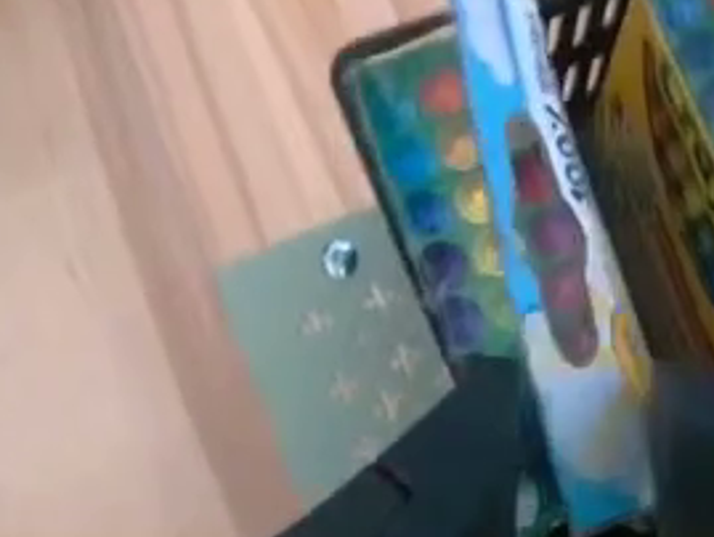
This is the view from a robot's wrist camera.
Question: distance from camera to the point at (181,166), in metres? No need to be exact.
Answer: approx. 0.39 metres

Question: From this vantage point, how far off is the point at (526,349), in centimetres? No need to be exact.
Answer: approx. 10 centimetres

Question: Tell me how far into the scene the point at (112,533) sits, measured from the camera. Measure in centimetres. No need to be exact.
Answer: approx. 35 centimetres

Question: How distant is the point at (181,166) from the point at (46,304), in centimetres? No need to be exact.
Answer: approx. 8 centimetres

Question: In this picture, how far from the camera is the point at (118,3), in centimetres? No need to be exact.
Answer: approx. 41 centimetres

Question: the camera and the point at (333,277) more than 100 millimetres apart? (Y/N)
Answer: Y

